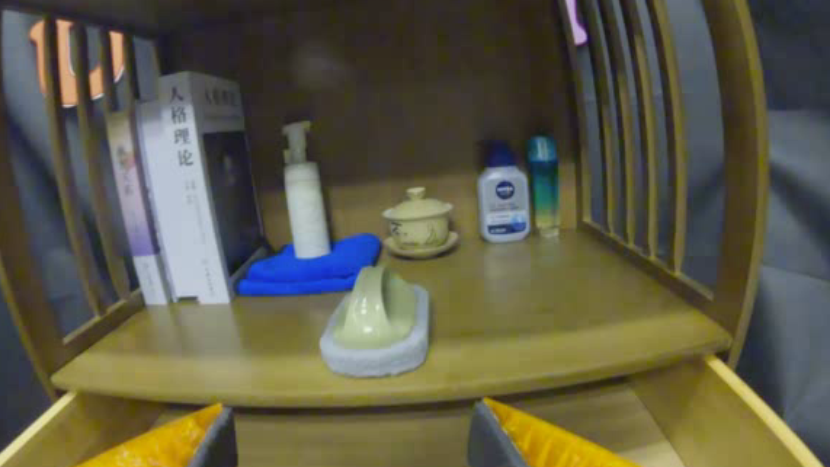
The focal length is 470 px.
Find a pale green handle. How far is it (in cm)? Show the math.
Pixel: (375, 323)
Edges: (336, 308), (428, 353)
Apparent size = √((428 − 336)² + (353 − 308)²) = 102 px
Physical size ≈ 7.0 cm
Depth = focal length × physical size / apparent size = 470 × 7.0 / 102 = 32.3 cm
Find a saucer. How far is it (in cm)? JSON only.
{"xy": [420, 253], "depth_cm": 53.2}
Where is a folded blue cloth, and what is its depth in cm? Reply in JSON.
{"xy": [313, 268], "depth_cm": 48.5}
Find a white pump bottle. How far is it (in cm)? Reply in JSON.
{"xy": [303, 192], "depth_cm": 55.9}
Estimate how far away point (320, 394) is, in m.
0.281
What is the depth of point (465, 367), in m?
0.290
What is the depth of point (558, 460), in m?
0.101
